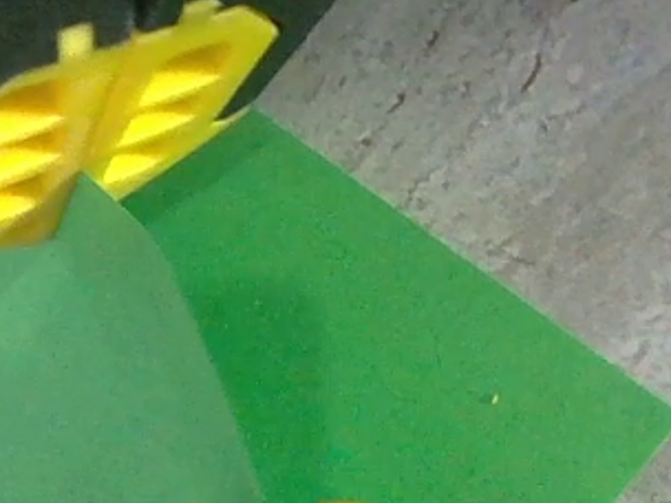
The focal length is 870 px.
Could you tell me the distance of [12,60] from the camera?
0.068 meters

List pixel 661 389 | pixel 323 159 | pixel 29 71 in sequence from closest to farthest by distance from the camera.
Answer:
pixel 29 71 < pixel 661 389 < pixel 323 159

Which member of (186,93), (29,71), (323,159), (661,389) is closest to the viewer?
(29,71)

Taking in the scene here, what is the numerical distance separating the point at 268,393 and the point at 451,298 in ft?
0.111

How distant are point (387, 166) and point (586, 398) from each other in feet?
0.148

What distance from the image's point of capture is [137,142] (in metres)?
0.101

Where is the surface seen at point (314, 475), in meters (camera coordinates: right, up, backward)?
(-0.004, -0.035, -0.136)

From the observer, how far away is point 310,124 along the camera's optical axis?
0.144 m

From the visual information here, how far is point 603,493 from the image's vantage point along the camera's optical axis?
0.388 ft

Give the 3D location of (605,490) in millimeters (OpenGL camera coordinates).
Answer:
(35, -31, -118)

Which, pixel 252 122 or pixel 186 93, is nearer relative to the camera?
pixel 186 93

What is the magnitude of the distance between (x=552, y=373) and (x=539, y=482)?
1.5 cm

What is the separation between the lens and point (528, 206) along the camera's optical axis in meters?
0.128

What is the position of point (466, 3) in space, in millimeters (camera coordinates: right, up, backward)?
(20, 38, -135)

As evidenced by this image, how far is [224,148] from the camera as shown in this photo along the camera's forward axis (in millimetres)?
147

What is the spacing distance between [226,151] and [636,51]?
0.065m

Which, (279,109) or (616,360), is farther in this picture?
(279,109)

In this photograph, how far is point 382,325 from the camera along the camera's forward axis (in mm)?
134

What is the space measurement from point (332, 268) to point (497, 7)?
0.154 feet

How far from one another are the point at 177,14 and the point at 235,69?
0.021m

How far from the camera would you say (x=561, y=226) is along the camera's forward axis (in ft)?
0.412

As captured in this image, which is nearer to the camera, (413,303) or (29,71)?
(29,71)

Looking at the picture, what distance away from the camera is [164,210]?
150mm
